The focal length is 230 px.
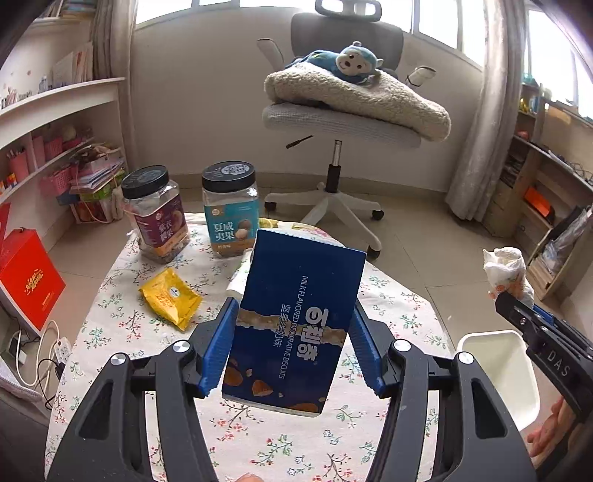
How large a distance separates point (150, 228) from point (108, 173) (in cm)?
92.2

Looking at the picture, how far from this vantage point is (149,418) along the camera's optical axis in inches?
7.16

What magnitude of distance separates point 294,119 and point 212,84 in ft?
2.496

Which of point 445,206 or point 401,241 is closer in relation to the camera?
point 401,241

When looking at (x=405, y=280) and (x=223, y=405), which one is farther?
(x=405, y=280)

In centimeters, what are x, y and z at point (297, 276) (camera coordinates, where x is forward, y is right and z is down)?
(10.4, 0.3, 1.4)

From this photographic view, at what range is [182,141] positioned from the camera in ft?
3.584

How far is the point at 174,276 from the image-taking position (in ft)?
1.186

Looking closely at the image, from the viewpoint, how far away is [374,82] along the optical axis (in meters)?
0.530

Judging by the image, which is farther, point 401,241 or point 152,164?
point 152,164

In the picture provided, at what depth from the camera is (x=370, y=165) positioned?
126.0 centimetres

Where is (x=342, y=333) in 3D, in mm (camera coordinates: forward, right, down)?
(101, 24, 42)

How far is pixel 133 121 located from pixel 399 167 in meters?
1.641

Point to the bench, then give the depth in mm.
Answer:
(122, 319), 290 mm

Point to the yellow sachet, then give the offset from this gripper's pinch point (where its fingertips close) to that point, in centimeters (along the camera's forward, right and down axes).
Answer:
[171,297], offset (20.1, -19.8, 5.0)

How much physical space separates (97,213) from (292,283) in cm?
133.6

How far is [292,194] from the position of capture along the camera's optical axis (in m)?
1.005

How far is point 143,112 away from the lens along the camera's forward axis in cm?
92.6

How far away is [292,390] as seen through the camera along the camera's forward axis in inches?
3.78

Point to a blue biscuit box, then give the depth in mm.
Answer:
[297,319], 101 mm
